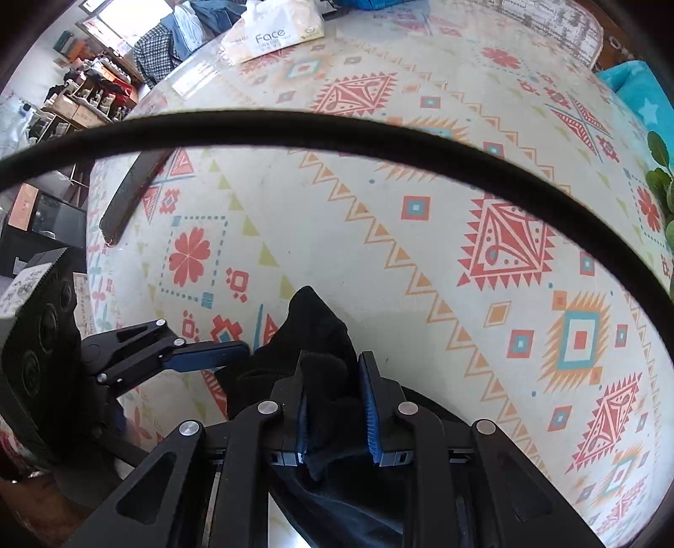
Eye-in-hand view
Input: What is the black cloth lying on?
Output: A patterned tablecloth
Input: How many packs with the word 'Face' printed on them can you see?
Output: There is one pack with that word on it.
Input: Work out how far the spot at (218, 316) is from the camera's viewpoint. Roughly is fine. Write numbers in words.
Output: eighteen centimetres
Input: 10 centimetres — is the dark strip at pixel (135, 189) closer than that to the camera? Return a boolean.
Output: false
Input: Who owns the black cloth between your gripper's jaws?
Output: I can't tell from the photo who owns the black cloth.
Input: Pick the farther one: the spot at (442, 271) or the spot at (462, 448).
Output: the spot at (442, 271)
